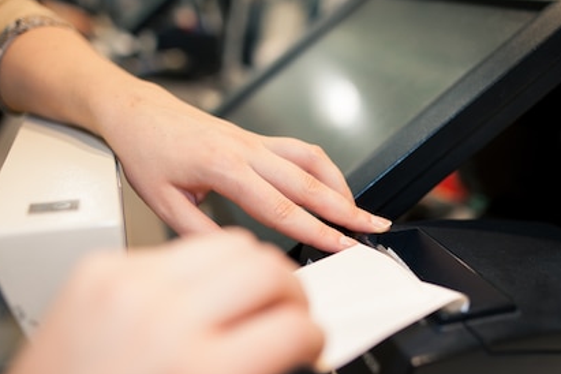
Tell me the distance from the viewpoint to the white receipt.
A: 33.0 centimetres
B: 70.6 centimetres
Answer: A: 33.0 centimetres
